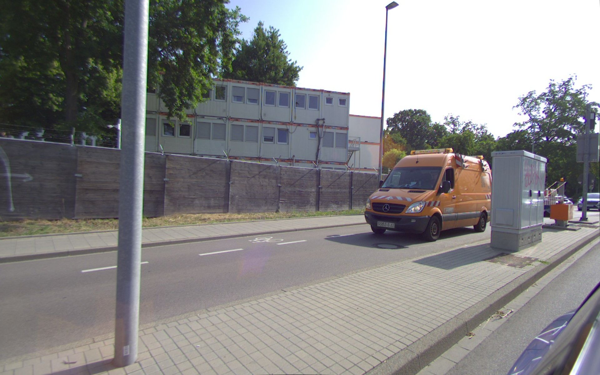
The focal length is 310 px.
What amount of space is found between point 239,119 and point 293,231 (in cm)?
1564

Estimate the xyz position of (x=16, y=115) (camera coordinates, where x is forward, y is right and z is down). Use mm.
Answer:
(26036, -23430, -5537)

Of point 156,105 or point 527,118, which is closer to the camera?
point 156,105

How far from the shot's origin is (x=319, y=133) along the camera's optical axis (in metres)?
25.0

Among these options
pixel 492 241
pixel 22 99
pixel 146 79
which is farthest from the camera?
pixel 22 99

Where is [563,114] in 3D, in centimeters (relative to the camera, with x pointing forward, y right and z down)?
(5285, 4556, -1135)

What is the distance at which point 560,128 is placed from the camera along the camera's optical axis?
52751 millimetres

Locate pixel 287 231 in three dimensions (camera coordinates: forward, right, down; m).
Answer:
(9.81, -0.26, 1.44)

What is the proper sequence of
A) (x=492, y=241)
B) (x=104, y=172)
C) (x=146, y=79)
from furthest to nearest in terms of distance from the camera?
(x=104, y=172) → (x=492, y=241) → (x=146, y=79)

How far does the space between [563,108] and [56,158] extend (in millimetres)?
68729

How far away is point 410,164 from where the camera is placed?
32.5ft

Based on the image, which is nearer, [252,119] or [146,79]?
[146,79]

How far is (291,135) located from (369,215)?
52.4ft

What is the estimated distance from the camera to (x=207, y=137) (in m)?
23.1

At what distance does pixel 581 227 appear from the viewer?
1076cm

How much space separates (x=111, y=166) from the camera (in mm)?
9488

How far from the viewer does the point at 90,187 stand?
913 cm

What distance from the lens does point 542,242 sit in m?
7.73

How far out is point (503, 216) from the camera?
7069 millimetres

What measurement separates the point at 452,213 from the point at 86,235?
987 cm

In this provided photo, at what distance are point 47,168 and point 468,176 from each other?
12493 mm

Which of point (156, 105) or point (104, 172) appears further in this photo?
point (104, 172)

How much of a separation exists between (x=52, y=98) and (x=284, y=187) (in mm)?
21975
